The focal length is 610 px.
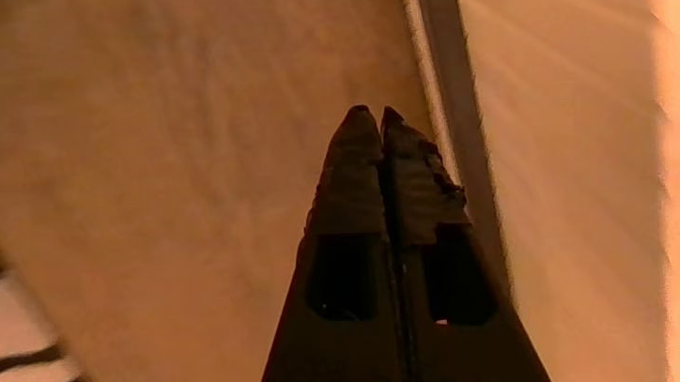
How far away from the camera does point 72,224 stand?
24.86 inches

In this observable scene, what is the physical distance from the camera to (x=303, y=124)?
610 mm

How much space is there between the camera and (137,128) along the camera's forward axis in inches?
23.18

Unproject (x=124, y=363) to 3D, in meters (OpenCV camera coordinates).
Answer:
(-0.259, 0.206, 0.725)

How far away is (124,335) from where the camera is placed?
0.706 metres

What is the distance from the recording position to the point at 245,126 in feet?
1.978

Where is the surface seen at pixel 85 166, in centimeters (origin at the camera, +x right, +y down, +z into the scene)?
(-25.7, -2.5, 60.2)

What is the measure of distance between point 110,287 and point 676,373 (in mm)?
615

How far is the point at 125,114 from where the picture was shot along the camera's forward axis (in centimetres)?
58.1

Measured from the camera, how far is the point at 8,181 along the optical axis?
0.598 m

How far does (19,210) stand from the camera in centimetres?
61.5

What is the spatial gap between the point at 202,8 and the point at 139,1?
2.20 inches

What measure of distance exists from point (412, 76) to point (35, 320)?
49.8 centimetres

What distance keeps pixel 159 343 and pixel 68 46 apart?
36.2 cm

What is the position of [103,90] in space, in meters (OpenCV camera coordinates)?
(-0.226, -0.096, 0.567)

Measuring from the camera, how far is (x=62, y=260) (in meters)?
0.650

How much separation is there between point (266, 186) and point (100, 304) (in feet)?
0.784

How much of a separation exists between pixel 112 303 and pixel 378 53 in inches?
15.99
